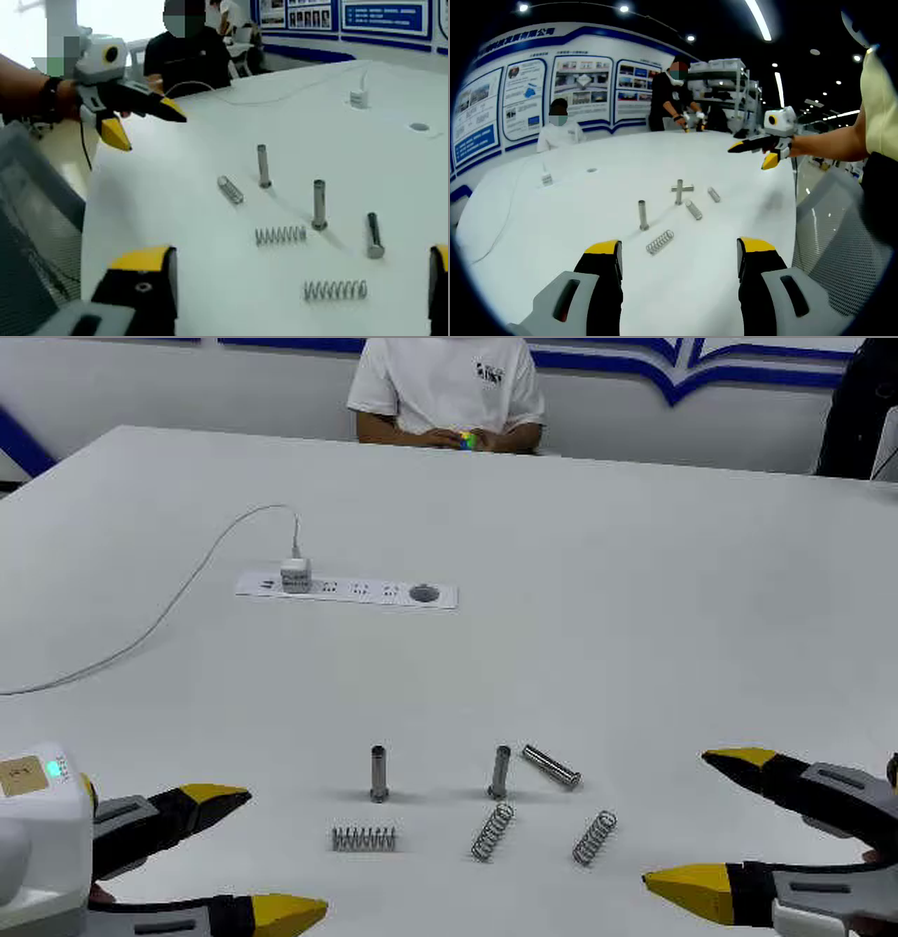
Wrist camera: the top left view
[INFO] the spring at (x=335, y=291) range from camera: 8.2 inches.
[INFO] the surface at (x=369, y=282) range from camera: 8.0 inches.
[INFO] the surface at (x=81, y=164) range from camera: 91.3 inches.
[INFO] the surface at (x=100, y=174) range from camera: 18.3 inches.
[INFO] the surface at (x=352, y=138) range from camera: 17.4 inches.
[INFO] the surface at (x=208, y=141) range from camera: 20.7 inches.
